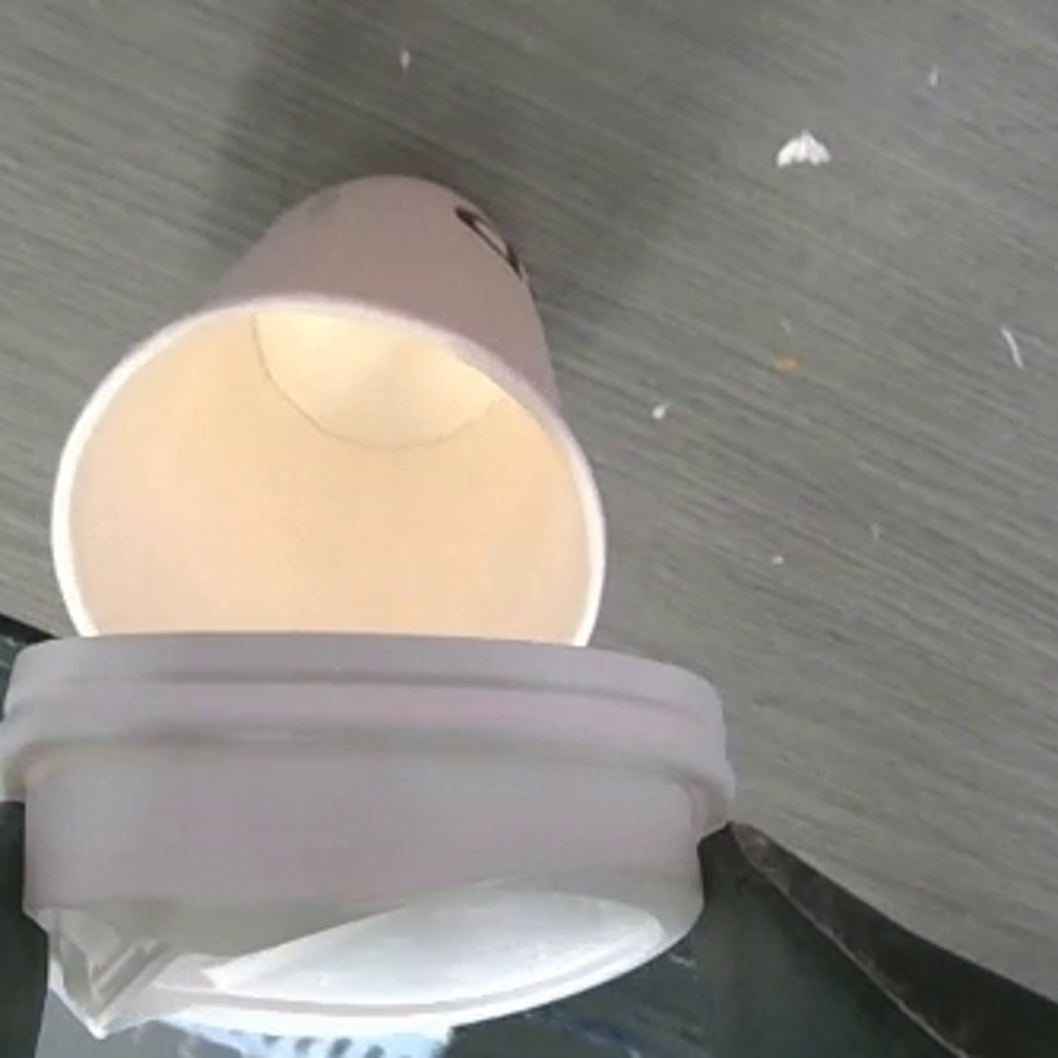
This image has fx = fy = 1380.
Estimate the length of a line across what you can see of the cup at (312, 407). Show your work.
True span ≈ 7.0 cm
Endpoints: (89, 403), (560, 413)
Apparent span = √((560 − 89)² + (413 − 403)²) = 471 px
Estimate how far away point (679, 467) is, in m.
0.322
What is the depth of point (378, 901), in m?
0.117
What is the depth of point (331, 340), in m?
0.294
